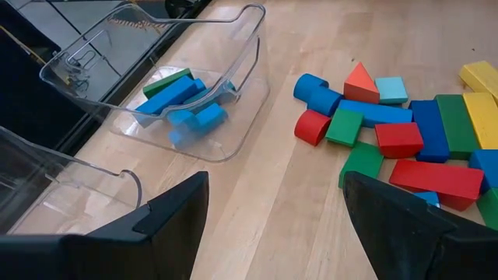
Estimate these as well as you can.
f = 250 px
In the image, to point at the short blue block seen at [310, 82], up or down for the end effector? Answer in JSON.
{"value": "up"}

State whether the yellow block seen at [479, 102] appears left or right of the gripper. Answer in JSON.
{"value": "right"}

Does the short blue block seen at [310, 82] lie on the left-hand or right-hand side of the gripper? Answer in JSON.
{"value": "right"}

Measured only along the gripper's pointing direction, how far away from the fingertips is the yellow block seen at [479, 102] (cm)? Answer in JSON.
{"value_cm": 15.4}

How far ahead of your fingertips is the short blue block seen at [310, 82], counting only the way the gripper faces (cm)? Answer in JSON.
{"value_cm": 22.2}

